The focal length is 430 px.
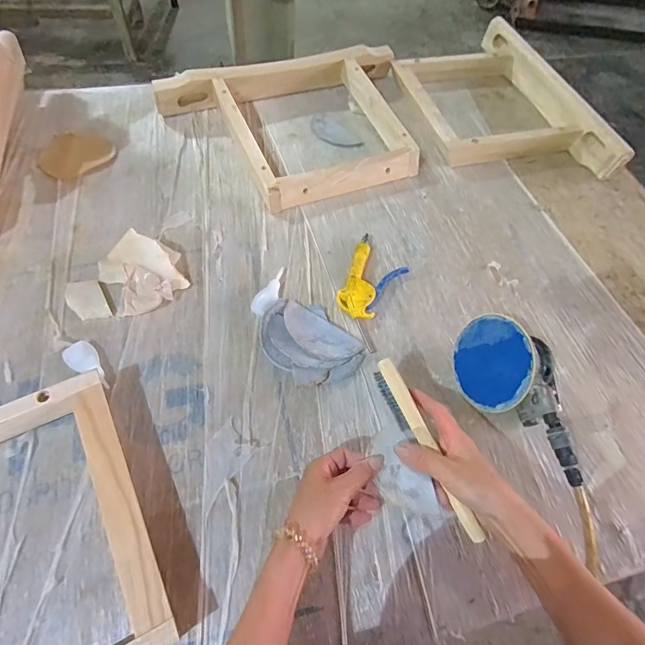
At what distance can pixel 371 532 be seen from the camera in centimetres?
46.7

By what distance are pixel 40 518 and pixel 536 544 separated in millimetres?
493

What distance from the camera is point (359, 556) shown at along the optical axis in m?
0.457

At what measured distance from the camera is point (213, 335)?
22.60 inches

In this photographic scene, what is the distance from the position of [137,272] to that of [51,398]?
192 millimetres

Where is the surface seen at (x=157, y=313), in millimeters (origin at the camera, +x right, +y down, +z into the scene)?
(-227, -12, 585)

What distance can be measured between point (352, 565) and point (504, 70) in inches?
40.00

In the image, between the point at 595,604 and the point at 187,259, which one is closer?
the point at 595,604

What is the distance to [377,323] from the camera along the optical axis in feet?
1.989

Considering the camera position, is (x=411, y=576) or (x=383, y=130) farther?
(x=383, y=130)

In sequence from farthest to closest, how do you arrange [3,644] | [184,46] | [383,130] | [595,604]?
[184,46] → [383,130] → [3,644] → [595,604]

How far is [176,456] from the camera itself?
1.625 ft

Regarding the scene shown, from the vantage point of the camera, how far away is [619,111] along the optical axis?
2.092 metres

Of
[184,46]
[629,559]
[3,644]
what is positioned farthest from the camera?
[184,46]

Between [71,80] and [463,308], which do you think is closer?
[463,308]

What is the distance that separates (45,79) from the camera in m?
2.115

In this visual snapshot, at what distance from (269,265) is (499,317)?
1.086ft

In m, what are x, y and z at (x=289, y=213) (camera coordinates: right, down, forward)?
(-0.054, -0.179, 0.699)

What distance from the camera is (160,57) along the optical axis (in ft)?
7.163

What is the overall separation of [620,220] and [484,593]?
2.146ft

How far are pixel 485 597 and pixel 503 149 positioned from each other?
71.2cm

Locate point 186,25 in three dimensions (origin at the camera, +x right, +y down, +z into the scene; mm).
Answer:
(-676, -1471, 2109)

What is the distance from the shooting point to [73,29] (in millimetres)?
2040
